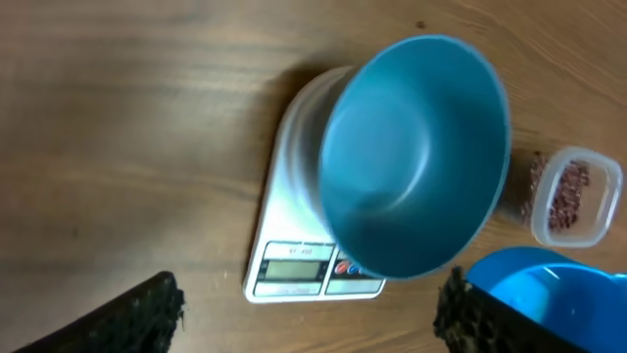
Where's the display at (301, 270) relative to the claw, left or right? left
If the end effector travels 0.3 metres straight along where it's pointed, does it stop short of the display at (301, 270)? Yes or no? no
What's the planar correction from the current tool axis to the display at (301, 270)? 0.012 metres to the left, 0.130 metres down
